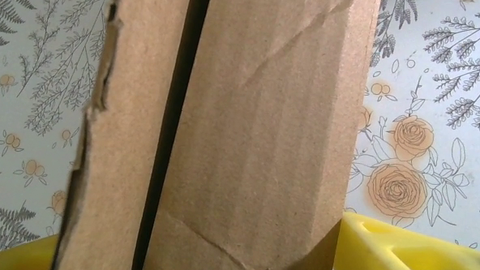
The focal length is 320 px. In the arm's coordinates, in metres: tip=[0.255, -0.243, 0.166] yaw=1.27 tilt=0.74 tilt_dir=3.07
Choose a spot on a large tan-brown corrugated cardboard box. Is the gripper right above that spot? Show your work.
Large tan-brown corrugated cardboard box: pixel (245, 234)
Spot straight below the gripper: (229, 231)
Offset right in the image ≈ 0.008 m
Offset up in the image ≈ 0.001 m
Image right, in the arm's axes = (cos(yaw), sin(yaw)) = (cos(1.27), sin(1.27)) = (0.296, 0.955)
Image up, in the arm's axes = (-sin(yaw), cos(yaw)) = (-0.955, 0.296)
Move = offset right × image right + offset up × image up = 0.008 × (0.296, 0.955) + 0.001 × (-0.955, 0.296) = (0.001, 0.008) m
Target = tip + move = (0.255, -0.243) + (0.001, 0.008) = (0.256, -0.235) m
Distance to move = √(0.001² + 0.008²) = 0.008 m
Lined up (within 0.02 m)? 0.008 < 0.02, so yes
